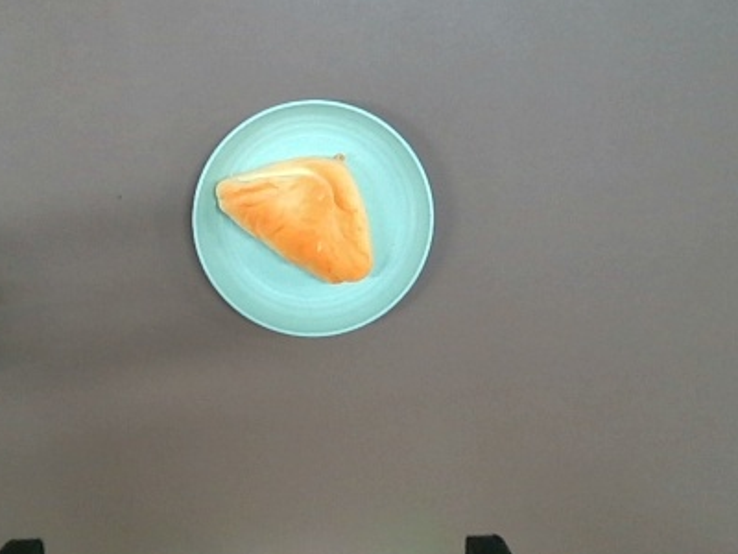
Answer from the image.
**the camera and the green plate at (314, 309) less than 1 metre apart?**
Yes.

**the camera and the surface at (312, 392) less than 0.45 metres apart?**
No.

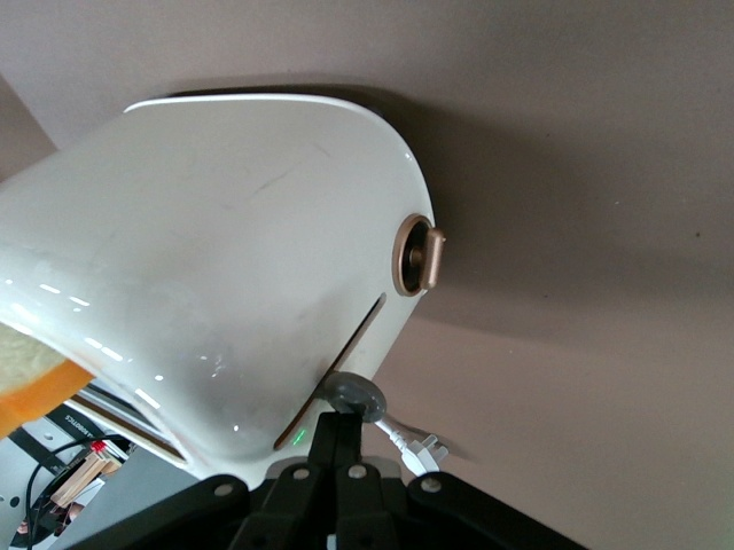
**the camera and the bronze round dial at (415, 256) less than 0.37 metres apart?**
Yes.

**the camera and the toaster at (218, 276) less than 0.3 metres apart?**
Yes.

